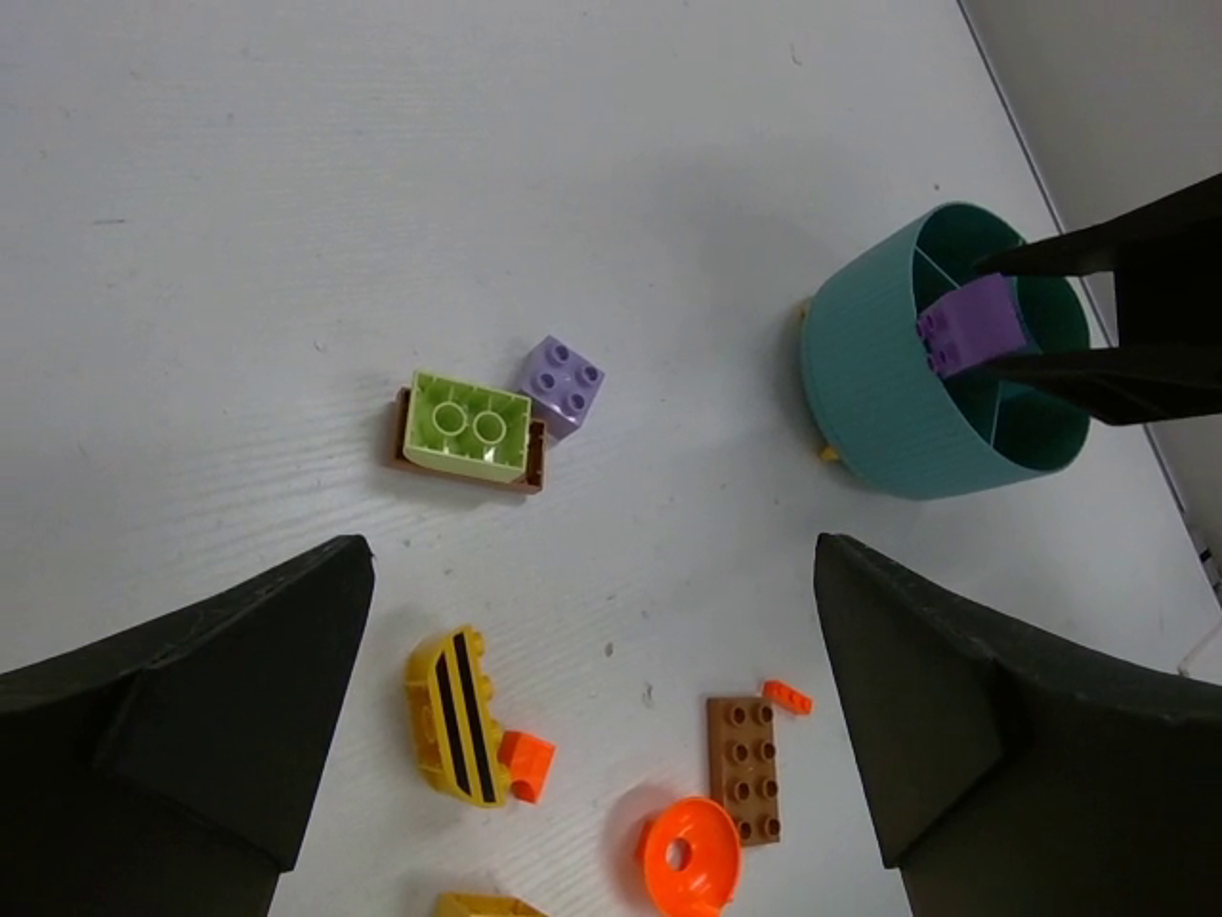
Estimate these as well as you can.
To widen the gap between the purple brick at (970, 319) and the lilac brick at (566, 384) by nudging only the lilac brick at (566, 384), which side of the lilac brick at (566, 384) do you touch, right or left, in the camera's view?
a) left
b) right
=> b
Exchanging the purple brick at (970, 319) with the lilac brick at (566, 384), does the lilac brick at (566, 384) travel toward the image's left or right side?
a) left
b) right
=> b
